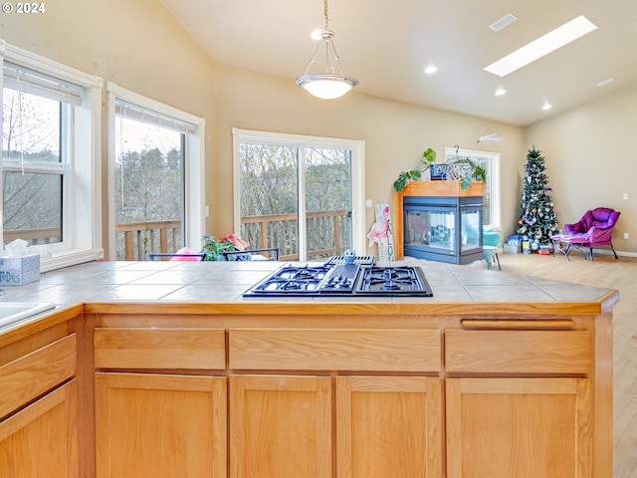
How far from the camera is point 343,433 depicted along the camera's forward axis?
1.46m

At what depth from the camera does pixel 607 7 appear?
4.57 meters

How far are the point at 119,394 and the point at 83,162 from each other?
5.60 ft

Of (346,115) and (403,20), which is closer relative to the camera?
(403,20)

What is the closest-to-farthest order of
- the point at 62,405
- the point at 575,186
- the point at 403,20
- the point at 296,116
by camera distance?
1. the point at 62,405
2. the point at 403,20
3. the point at 296,116
4. the point at 575,186

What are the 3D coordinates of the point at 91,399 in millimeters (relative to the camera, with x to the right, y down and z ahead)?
(-784, 554, 1521)

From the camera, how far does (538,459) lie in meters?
1.43

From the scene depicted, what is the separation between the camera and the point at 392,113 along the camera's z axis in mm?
6469

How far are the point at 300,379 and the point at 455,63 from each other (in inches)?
194

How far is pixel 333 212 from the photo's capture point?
5875 mm

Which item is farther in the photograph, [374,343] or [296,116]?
[296,116]

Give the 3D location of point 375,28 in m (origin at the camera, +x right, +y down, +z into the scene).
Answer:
(0.54, -1.99, 4.17)

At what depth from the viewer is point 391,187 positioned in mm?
6535

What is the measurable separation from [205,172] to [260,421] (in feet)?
10.6

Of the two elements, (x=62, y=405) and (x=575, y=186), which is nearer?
(x=62, y=405)

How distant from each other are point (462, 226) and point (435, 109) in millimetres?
2231

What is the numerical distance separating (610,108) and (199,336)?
926 cm

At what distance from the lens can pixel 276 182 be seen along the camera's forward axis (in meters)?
5.20

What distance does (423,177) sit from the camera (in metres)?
6.98

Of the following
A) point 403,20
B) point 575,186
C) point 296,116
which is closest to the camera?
point 403,20

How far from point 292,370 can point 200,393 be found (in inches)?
12.8

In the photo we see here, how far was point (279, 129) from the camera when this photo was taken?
5094 millimetres

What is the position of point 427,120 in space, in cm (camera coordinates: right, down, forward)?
(175, -189, 708)
